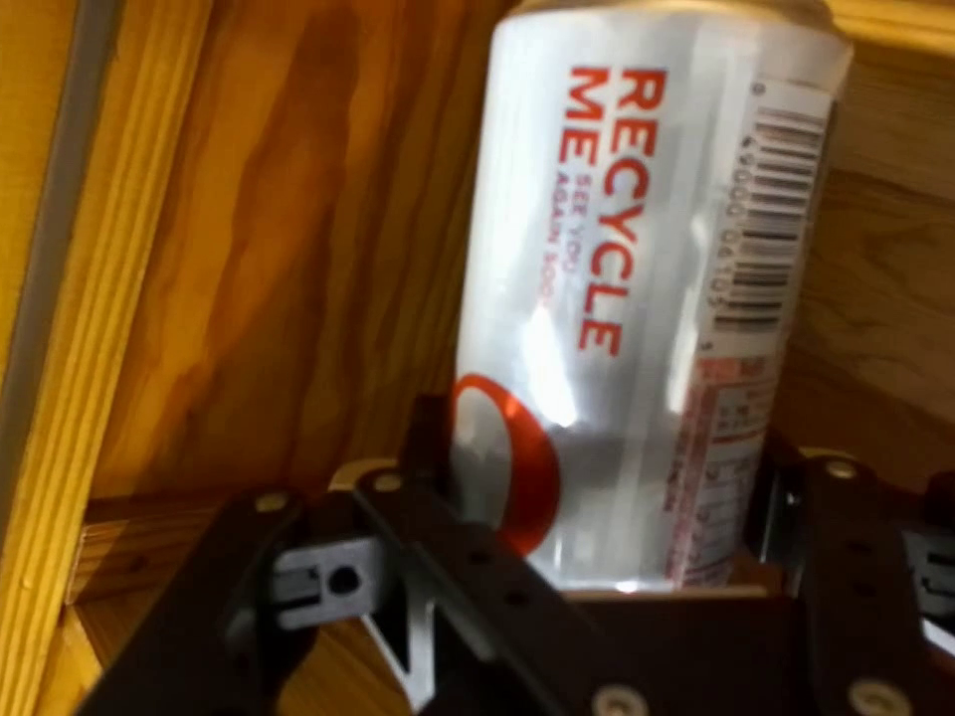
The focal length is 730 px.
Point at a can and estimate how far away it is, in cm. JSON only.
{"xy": [659, 97], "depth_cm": 10.7}
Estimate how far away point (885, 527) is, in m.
0.102
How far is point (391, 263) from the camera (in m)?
0.369
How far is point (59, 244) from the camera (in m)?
0.240
